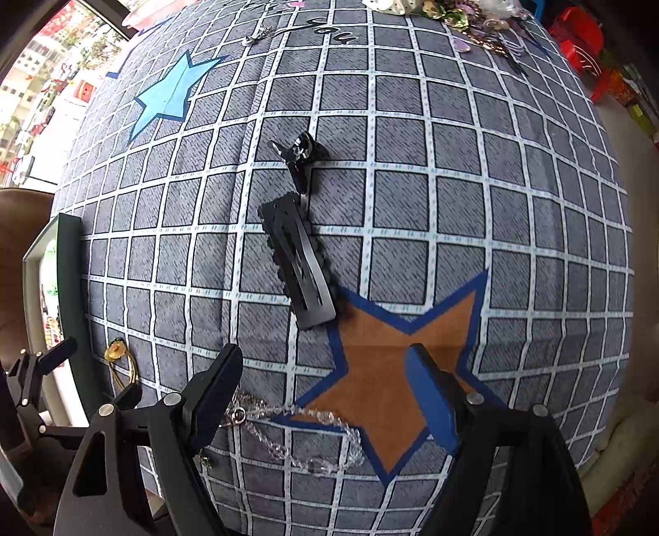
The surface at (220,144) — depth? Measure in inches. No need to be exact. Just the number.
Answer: 6
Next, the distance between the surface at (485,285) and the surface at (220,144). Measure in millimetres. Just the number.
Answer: 208
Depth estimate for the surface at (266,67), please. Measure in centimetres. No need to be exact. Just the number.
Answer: 16
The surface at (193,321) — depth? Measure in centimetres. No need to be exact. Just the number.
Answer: 16
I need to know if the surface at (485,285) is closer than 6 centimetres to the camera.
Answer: No.
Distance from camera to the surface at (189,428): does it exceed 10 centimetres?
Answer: No.
